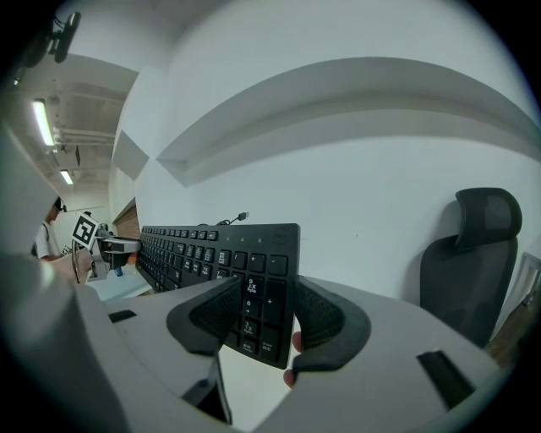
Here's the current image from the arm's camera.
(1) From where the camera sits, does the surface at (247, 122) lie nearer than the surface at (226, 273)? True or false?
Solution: False
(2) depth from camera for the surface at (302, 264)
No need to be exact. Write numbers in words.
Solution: Four hundred thirty-six millimetres
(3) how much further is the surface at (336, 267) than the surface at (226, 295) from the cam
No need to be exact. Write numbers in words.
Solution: Three hundred seven millimetres
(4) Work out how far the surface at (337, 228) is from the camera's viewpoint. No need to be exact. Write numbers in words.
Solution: Three hundred seventy-six millimetres
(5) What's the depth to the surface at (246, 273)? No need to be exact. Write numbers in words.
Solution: One hundred nine millimetres
